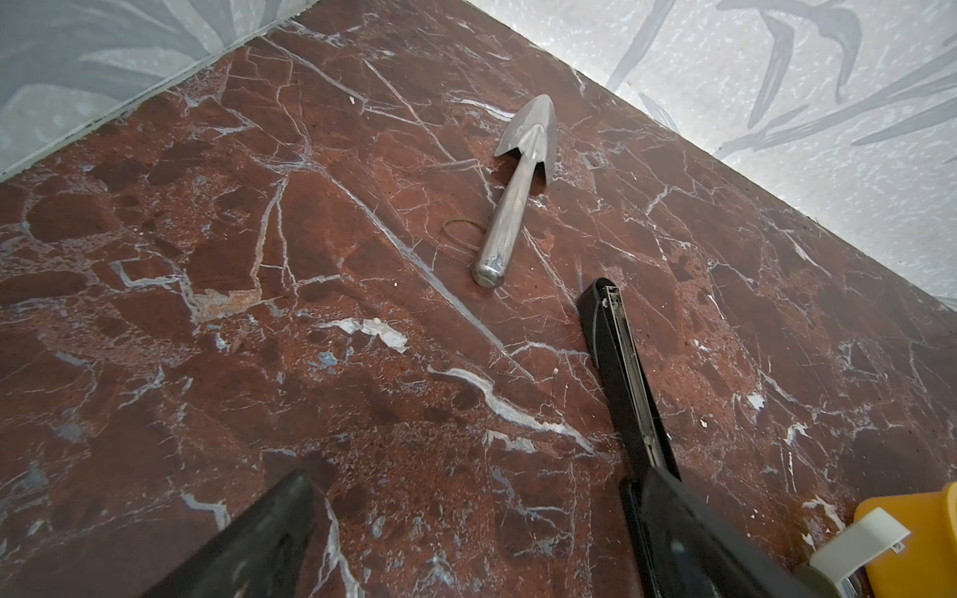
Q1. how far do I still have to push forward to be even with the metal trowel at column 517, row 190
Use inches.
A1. Around 9.1 in

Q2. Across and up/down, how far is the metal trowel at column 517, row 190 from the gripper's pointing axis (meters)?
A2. Right: 0.038 m, up: 0.036 m

